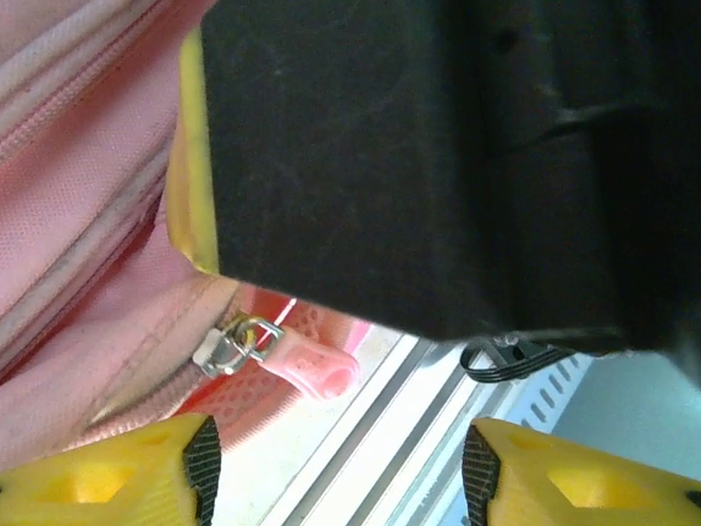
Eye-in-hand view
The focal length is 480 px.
(1) Depth of the surface at (459,378) from the viewer? Report lengths in inches. Reply in plain English.
Solution: The camera's distance to the surface at (459,378) comes out to 10.3 inches.
(2) Depth of the surface at (409,446) from the viewer? Report lengths in inches. Reply in plain English.
Solution: The camera's distance to the surface at (409,446) comes out to 9.6 inches.
(3) Depth of the surface at (59,472) from the viewer? Report lengths in inches. Reply in plain English.
Solution: The camera's distance to the surface at (59,472) comes out to 2.6 inches.
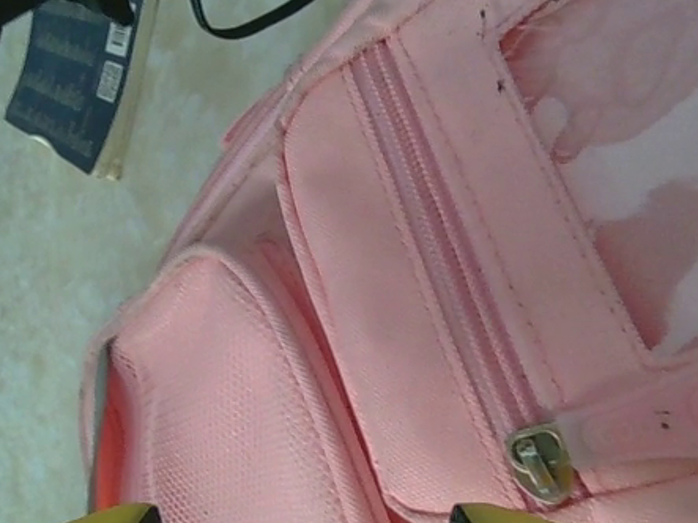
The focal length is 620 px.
(4) Depth of the surface at (660,10) from the viewer? Report lengths in inches. Reply in plain English.
Solution: The camera's distance to the surface at (660,10) comes out to 4.3 inches.
(5) Depth of the surface at (103,377) from the viewer? Report lengths in inches. Reply in plain English.
Solution: The camera's distance to the surface at (103,377) comes out to 8.3 inches.
(6) Depth of the surface at (248,301) from the viewer? Report lengths in inches. Reply in plain English.
Solution: The camera's distance to the surface at (248,301) comes out to 6.2 inches.
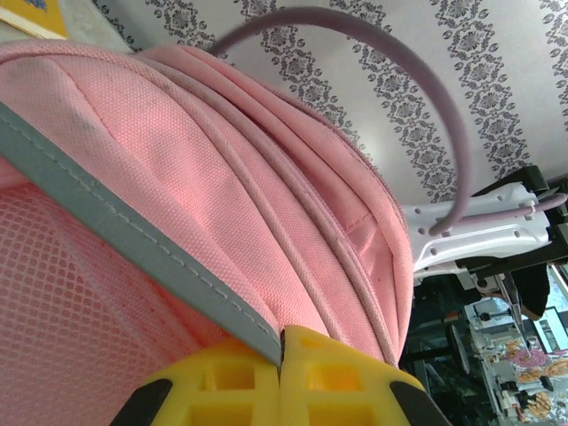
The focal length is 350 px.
(7) Depth of the surface at (310,374) from the viewer? Report lengths in inches. Reply in plain English.
Solution: The camera's distance to the surface at (310,374) comes out to 2.7 inches.
(8) Depth of the surface at (351,386) from the viewer? Report lengths in inches. Reply in plain English.
Solution: The camera's distance to the surface at (351,386) comes out to 2.8 inches.
(9) Depth of the surface at (319,382) from the viewer? Report lengths in inches. Reply in plain English.
Solution: The camera's distance to the surface at (319,382) comes out to 2.8 inches.
